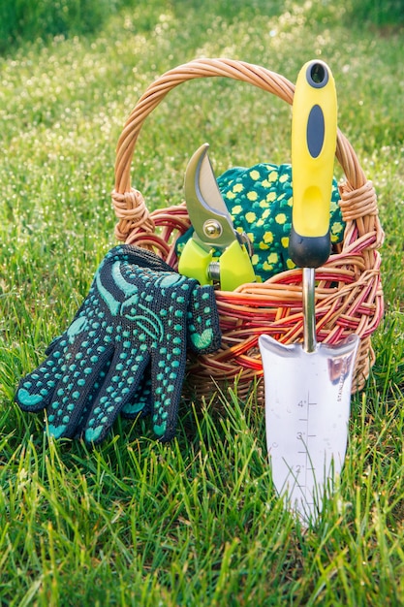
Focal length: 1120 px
The glove with green dots at [124, 349] width in centimeters? Format: JSON

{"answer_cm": 9.7}

need width of the garden tool at [309, 364]
(Unit: centimeters) Format: JSON

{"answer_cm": 6.3}

I need the length of the garden tool at [309, 364]. (Unit: centimeters) Format: JSON

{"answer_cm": 31.2}

